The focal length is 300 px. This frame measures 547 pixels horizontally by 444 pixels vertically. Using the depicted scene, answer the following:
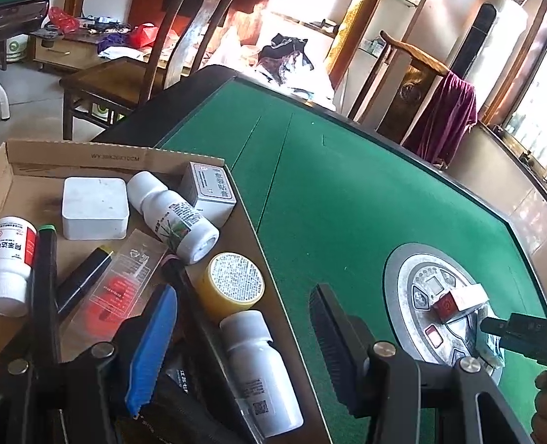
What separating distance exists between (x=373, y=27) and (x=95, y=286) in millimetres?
2180

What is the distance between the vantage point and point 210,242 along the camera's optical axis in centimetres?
21.4

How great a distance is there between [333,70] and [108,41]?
1.587 m

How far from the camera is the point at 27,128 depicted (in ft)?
4.064

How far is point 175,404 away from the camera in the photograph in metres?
0.119

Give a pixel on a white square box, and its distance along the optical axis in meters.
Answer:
(94, 207), 0.186 meters

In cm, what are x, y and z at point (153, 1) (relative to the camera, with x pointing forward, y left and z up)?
(171.2, 86.3, 167.1)

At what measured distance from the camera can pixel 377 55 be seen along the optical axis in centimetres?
177.3

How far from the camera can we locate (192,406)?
12.1cm

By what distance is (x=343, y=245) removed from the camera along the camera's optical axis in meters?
0.326

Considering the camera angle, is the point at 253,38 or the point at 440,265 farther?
the point at 253,38

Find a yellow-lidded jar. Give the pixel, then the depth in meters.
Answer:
(235, 284), 0.190 meters

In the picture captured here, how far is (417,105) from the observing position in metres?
1.132

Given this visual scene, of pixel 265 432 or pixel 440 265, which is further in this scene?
pixel 440 265

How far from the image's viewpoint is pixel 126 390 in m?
0.060

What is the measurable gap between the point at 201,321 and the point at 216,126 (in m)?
0.304

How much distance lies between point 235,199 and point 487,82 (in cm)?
208.0

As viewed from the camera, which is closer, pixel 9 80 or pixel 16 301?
pixel 16 301

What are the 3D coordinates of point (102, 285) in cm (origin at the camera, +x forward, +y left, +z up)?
(16.4, 10.4, -4.0)
